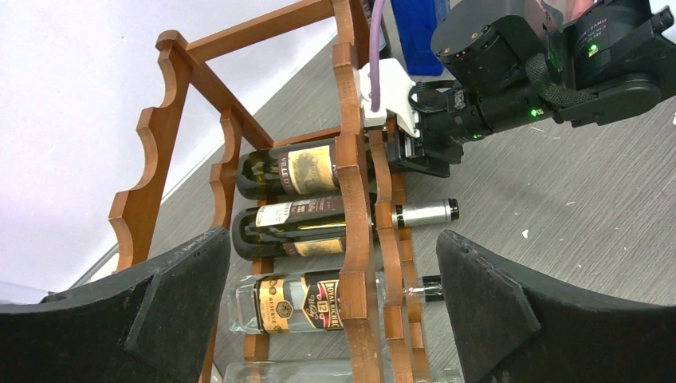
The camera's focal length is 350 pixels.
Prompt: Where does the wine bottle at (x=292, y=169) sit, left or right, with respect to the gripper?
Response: Easy: left.

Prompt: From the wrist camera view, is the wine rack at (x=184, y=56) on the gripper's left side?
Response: Yep

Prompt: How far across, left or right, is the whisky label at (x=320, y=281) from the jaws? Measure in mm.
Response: Approximately 17 mm to the left.

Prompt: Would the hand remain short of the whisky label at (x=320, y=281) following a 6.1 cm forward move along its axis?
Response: Yep

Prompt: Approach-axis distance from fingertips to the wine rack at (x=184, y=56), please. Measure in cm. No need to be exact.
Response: 29 cm.

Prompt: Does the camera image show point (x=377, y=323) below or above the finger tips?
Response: Point (x=377, y=323) appears below the finger tips in the camera image.

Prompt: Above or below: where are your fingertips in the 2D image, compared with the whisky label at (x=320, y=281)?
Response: The fingertips appear above the whisky label at (x=320, y=281) in the 2D image.

